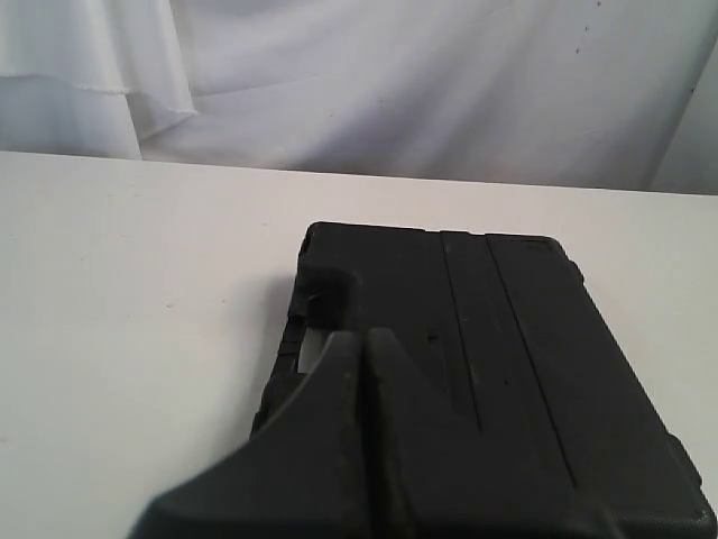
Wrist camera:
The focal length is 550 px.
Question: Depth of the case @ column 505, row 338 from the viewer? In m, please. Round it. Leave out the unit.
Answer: 0.34

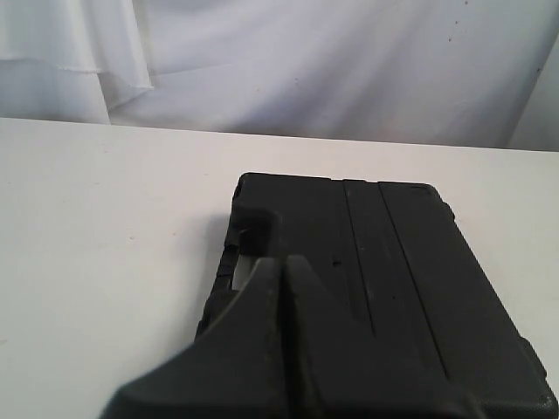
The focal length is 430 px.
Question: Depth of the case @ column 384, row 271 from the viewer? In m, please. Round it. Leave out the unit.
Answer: 0.33

